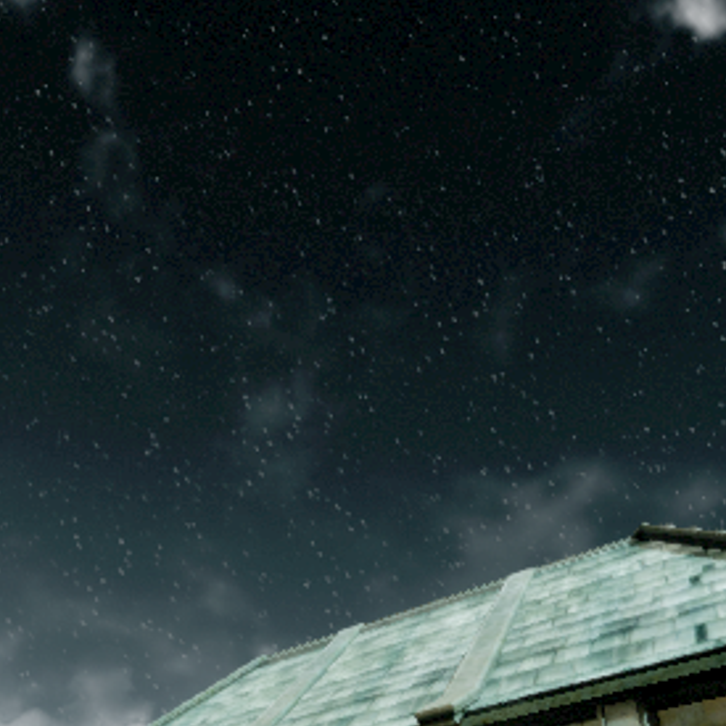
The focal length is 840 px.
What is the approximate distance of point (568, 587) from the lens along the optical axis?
54.2 feet

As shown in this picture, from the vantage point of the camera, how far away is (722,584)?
1344cm

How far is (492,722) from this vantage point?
11.5 metres

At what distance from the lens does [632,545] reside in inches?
696

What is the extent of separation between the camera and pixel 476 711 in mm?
11704

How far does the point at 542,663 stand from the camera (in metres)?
13.1

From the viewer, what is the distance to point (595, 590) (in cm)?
1571

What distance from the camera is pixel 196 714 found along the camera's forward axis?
61.6 feet

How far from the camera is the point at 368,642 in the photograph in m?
18.6
